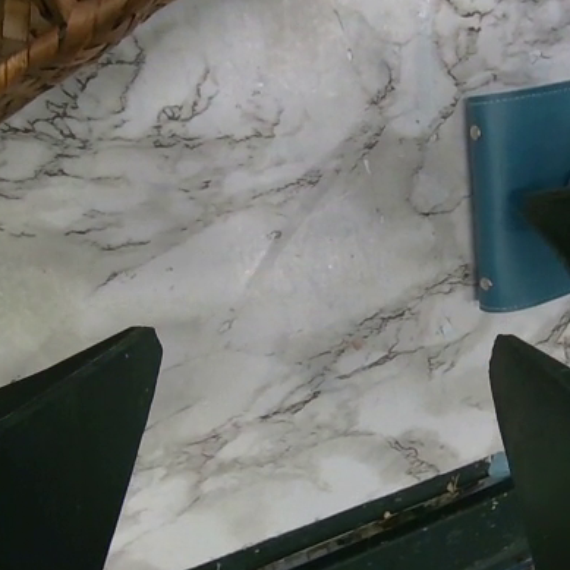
**Question:** If this image were projected onto a see-through screen, is the blue card holder seen at (538, 138) on the left or right for viewers on the projector's side?
**Answer:** right

**Question:** If the camera pans left, does the brown woven tray seen at (18, 16) leave the frame later or earlier than whatever is at the centre right now?
**Answer:** later

**Question:** If the blue card holder seen at (538, 138) were dragged vertically to the bottom of the photo, would the bottom-right quarter contain it?
**Answer:** yes

